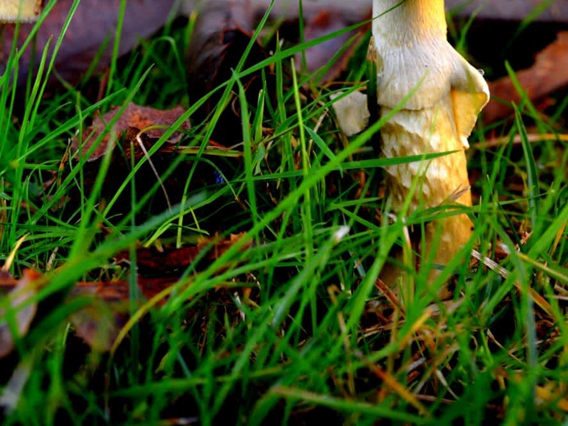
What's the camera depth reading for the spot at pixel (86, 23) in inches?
12.3 inches.
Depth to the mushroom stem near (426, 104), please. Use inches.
10.0 inches.
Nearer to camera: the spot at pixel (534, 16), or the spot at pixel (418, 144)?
The spot at pixel (418, 144).
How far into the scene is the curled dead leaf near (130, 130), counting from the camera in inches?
9.8 inches.
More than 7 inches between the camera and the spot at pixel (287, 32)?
Yes.
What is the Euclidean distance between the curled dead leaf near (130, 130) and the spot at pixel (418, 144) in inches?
3.0 inches.
